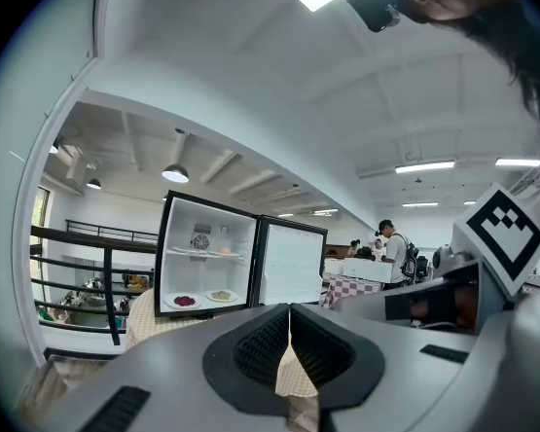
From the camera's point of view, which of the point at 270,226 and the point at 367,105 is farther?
the point at 367,105

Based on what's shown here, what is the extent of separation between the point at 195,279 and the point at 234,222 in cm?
36.8

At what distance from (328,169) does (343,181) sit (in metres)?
0.733

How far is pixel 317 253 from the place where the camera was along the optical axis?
78.8 centimetres

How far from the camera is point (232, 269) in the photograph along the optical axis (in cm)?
77.7

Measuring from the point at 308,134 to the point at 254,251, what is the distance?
2619 millimetres

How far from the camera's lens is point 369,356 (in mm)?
34

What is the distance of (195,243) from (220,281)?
0.261 metres

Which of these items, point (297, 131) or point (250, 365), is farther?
point (297, 131)

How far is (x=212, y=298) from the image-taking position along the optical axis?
60.4 centimetres

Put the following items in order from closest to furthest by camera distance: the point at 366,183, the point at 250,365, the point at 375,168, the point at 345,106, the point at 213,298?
the point at 250,365
the point at 213,298
the point at 345,106
the point at 375,168
the point at 366,183

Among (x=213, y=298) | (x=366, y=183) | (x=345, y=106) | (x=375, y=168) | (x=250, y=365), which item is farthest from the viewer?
(x=366, y=183)

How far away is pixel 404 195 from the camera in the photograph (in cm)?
394.8

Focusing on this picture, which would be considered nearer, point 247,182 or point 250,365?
point 250,365

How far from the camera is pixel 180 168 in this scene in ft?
8.710

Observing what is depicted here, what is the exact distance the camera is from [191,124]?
1323 mm

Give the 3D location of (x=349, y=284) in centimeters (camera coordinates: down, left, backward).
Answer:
(78.5, -91.0, -142.9)

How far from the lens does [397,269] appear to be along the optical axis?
1.251 meters

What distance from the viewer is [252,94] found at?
1.805 m

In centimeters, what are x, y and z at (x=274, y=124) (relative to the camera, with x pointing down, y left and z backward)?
(-136.1, -4.8, -201.4)

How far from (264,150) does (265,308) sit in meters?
1.988

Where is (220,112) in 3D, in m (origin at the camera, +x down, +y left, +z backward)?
(-1.182, 0.581, -1.494)

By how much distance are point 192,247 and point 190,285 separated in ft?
0.648
